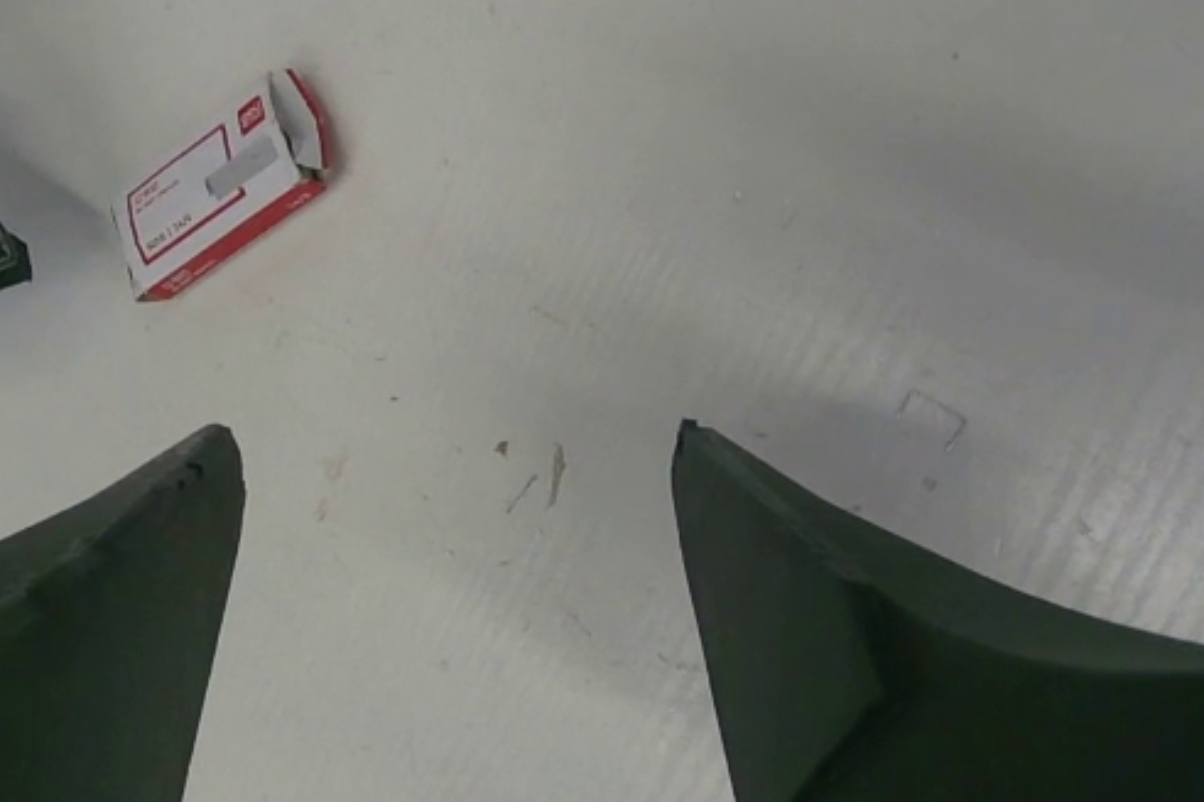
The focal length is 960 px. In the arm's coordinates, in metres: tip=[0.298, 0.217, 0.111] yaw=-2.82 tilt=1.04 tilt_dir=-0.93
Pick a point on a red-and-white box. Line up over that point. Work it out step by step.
Red-and-white box: pixel (236, 177)
Going straight down, the gripper lands at: (640, 429)
Offset right in the image ≈ -0.114 m
Offset up in the image ≈ 0.071 m
Image right, in the arm's axes = (cos(yaw), sin(yaw)) = (cos(-2.82), sin(-2.82)) = (-0.949, -0.316)
Image up, in the arm's axes = (-sin(yaw), cos(yaw)) = (0.316, -0.949)
Move = offset right × image right + offset up × image up = -0.114 × (-0.949, -0.316) + 0.071 × (0.316, -0.949) = (0.131, -0.031) m
New position = tip + move = (0.298, 0.217) + (0.131, -0.031) = (0.429, 0.186) m
Distance to move = √(0.131² + (-0.031)²) = 0.135 m
Already lined up (within 0.02 m)? 0.135 ≥ 0.02, so no
